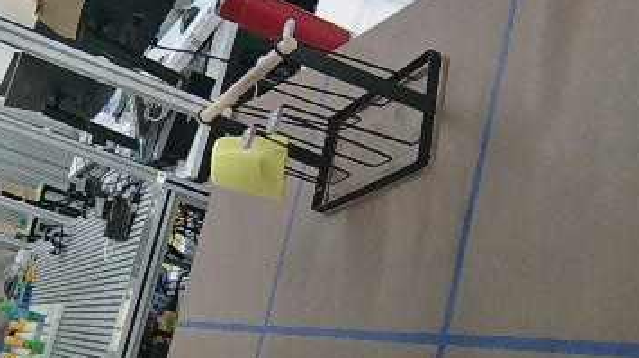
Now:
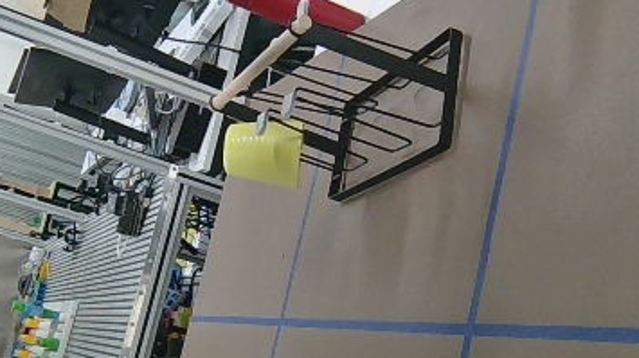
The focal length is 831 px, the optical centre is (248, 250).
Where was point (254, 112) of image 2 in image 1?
[241, 126]
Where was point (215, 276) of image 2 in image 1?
[200, 283]
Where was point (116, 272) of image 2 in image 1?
[103, 276]
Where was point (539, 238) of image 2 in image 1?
[508, 254]
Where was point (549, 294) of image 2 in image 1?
[517, 307]
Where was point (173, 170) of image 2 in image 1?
[161, 176]
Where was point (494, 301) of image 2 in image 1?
[465, 313]
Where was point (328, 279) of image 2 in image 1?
[310, 289]
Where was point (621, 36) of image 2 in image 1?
[588, 65]
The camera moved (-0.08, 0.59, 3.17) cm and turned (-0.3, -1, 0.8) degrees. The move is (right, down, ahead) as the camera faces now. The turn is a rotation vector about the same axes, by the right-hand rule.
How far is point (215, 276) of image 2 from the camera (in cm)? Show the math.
Same point in image 1: (200, 283)
Lens distortion: small
Corrected for the turn = (200, 283) rotated by (0.3, 1, -0.8) degrees = (215, 279)
Shift in y = 279 - 276 = 3 px, too small to triangulate
Estimated depth ≈ 138.2 cm
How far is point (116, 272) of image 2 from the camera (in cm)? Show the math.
Same point in image 1: (103, 276)
Lens distortion: small
Corrected for the turn = (103, 276) rotated by (0.3, 1, -0.8) degrees = (118, 273)
Shift in x = 118 - 116 = 2 px, too small to triangulate
Estimated depth ≈ 233.8 cm
